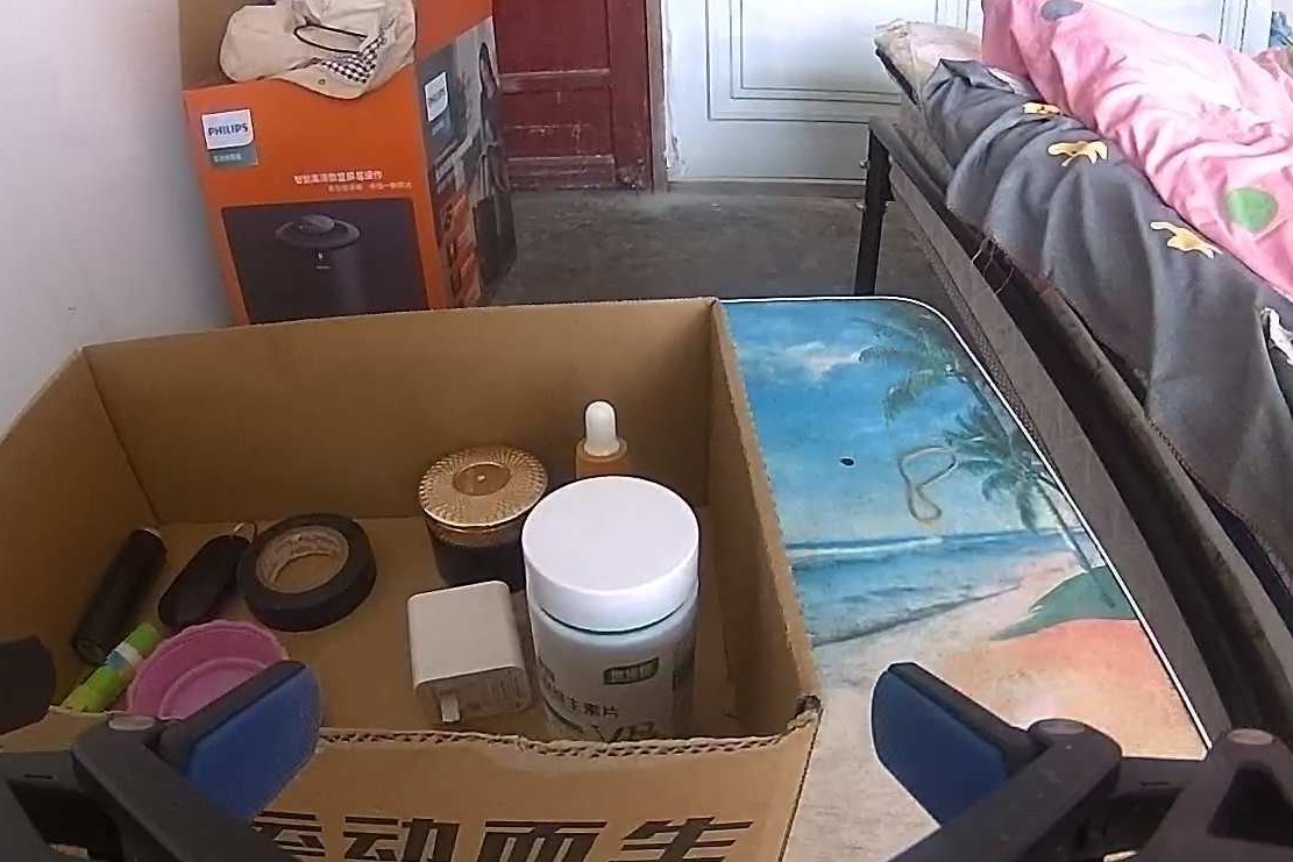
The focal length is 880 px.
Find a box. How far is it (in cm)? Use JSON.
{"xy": [377, 200], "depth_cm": 132.8}
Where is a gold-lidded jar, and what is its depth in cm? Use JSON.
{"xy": [480, 494], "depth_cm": 38.2}
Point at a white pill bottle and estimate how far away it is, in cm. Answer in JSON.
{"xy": [610, 547], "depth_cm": 25.4}
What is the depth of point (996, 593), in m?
0.374
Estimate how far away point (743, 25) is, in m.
1.827
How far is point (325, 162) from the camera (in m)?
1.293
